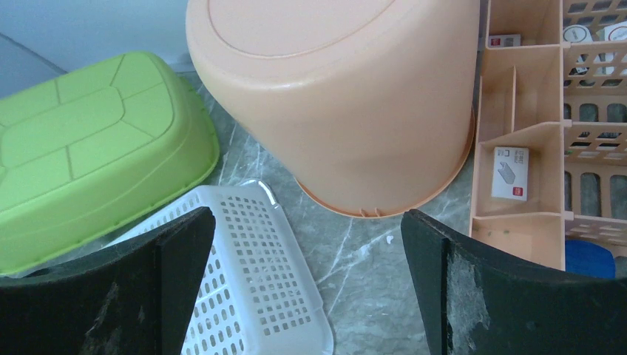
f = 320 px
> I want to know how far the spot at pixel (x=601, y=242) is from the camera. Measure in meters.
The spot at pixel (x=601, y=242) sits about 0.294 meters away.
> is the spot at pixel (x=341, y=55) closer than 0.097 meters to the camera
No
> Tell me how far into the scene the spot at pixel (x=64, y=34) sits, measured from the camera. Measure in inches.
I'd estimate 23.7 inches.
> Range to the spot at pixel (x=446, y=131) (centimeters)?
Its depth is about 26.7 centimeters.
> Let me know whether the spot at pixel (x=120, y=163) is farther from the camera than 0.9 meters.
No
